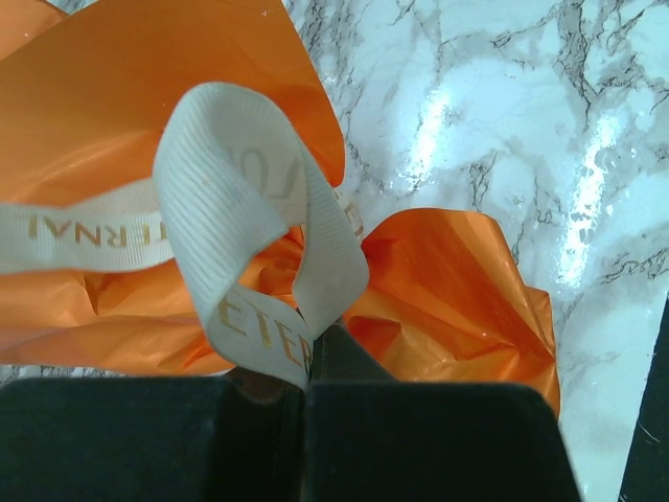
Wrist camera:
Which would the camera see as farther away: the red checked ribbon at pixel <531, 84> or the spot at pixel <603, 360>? Not visible
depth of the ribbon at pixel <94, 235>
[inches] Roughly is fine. 6 inches
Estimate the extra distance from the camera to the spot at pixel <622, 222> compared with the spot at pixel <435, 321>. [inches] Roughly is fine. 2 inches
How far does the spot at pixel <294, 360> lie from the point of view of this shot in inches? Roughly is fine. 3 inches
